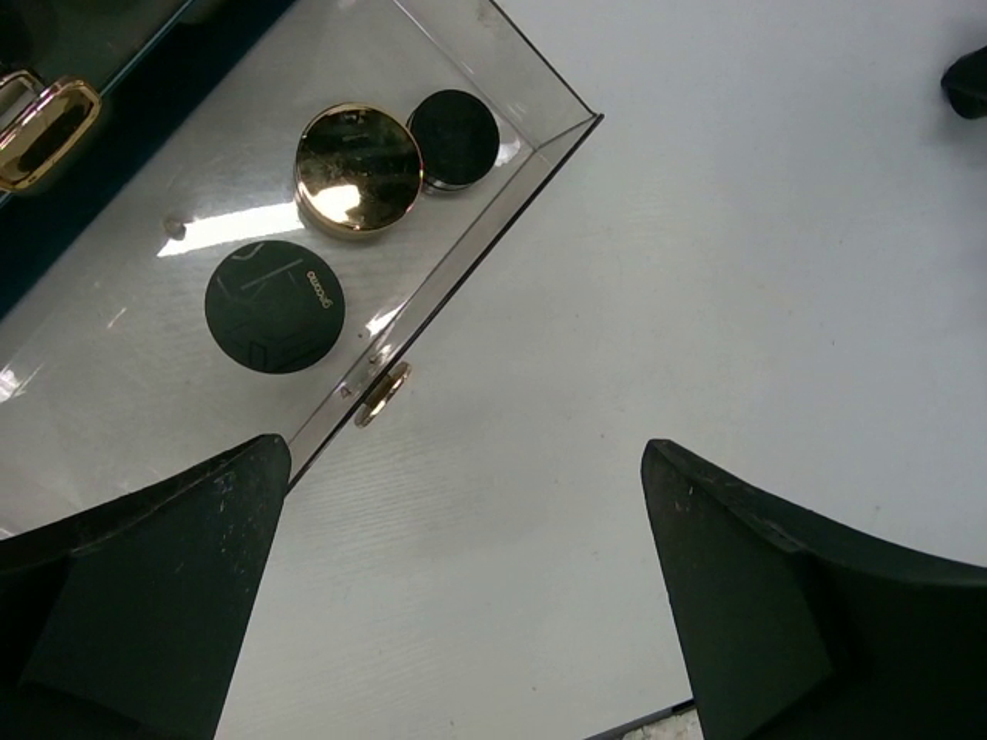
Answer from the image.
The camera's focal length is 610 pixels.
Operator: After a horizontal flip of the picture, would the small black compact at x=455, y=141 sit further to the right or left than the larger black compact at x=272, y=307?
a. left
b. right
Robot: a
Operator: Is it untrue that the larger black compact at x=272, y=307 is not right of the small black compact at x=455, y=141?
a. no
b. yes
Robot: a
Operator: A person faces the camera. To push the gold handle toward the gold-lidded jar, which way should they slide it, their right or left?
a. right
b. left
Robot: b
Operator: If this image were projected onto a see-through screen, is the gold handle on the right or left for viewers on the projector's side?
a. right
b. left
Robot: b
